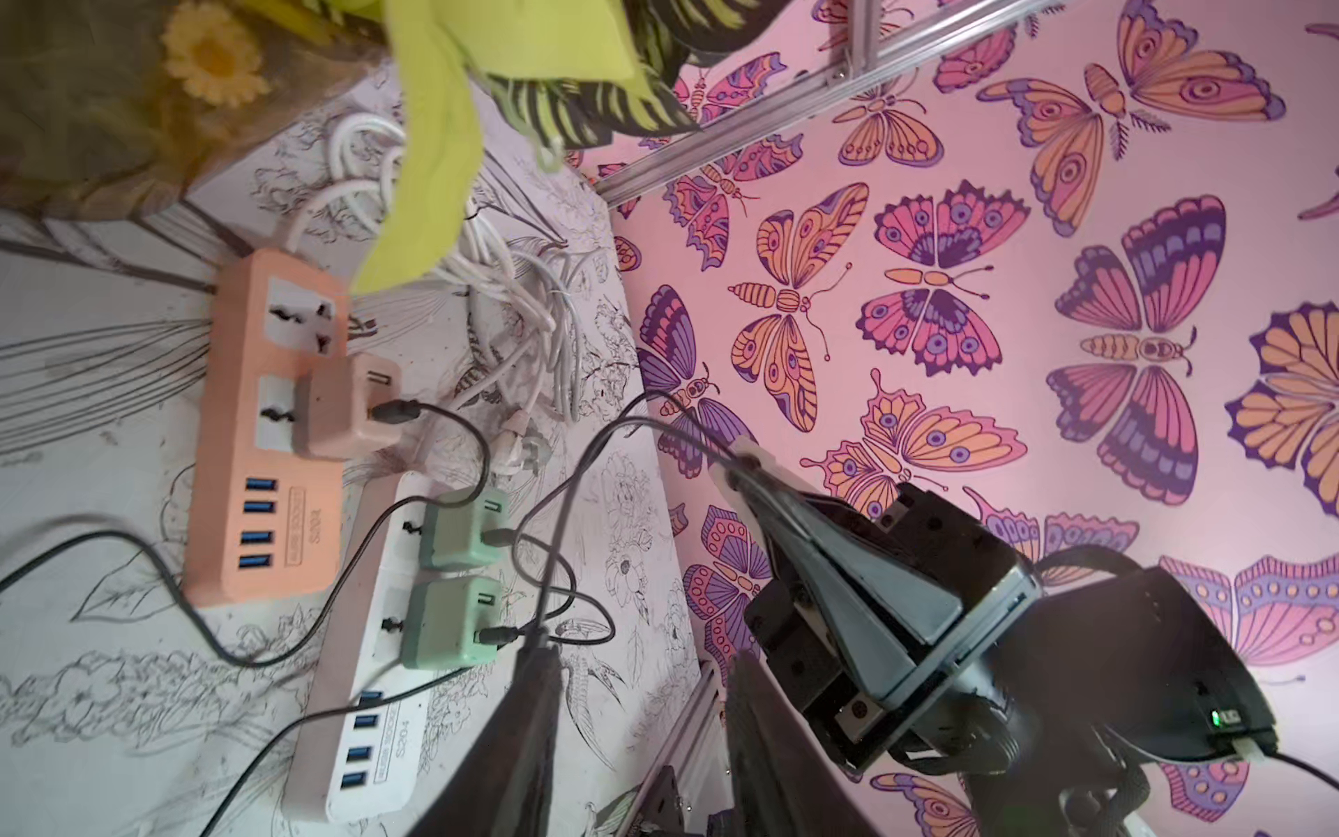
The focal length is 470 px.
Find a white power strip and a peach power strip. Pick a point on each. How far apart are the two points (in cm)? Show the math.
White power strip: at (356, 759), depth ≈ 22.2 cm
Peach power strip: at (262, 547), depth ≈ 20.7 cm
Difference in the image plane ≈ 10.3 cm
Depth difference = 22.2 − 20.7 = 1.5 cm
Total distance = √(difference in the image plane² + depth difference²) = √(10.3² + 1.5²) = 10.4 cm
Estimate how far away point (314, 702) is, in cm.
23.3
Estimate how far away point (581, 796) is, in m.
0.405
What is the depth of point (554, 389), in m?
0.486
